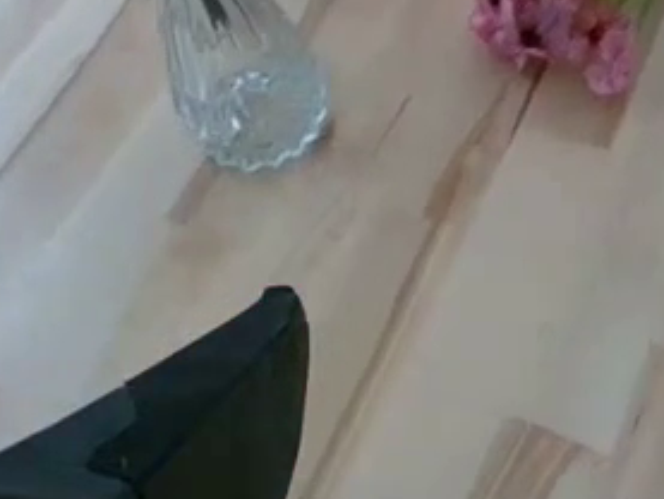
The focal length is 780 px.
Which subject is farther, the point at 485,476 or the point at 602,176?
the point at 602,176

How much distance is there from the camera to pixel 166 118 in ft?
1.29

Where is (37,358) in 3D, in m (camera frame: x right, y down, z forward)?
(-0.123, 0.045, 0.352)

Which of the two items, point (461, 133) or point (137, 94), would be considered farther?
point (137, 94)

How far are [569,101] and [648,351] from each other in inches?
4.91

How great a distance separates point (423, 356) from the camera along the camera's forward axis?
31.9 cm

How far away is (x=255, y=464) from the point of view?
3.40 inches

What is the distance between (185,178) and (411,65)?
4.83 inches

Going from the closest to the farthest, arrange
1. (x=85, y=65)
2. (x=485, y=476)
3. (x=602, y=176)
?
(x=485, y=476) → (x=602, y=176) → (x=85, y=65)

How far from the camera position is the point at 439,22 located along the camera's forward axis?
1.280 feet

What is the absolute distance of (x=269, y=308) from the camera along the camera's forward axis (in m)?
0.10

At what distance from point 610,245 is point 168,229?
198 mm

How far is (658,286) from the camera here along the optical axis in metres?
0.31

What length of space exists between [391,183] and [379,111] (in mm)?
41

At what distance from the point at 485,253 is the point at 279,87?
116mm

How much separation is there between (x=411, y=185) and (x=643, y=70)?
128mm

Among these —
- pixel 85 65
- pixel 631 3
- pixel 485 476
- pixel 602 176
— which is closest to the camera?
pixel 485 476

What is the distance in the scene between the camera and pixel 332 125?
1.233 feet

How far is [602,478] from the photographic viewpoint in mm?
286

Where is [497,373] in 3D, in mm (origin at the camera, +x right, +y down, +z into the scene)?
(67, 49, 310)

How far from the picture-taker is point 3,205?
1.278 ft

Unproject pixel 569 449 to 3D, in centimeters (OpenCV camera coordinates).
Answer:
(9.1, 7.6, 29.3)
